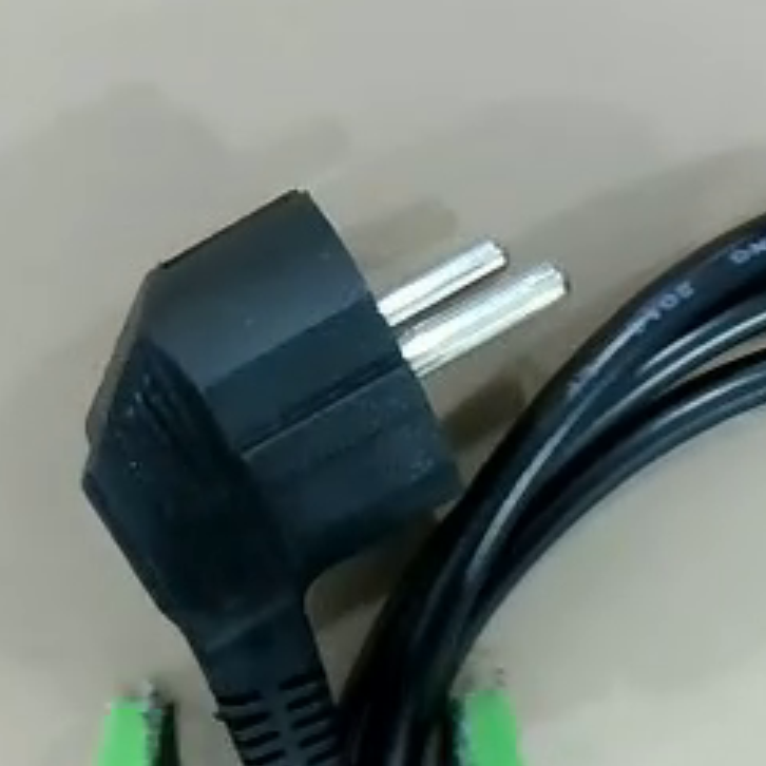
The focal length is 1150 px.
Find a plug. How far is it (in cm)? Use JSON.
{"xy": [267, 438], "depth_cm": 10.8}
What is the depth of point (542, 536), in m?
0.14
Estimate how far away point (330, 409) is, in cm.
10.8
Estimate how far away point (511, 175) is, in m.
0.13
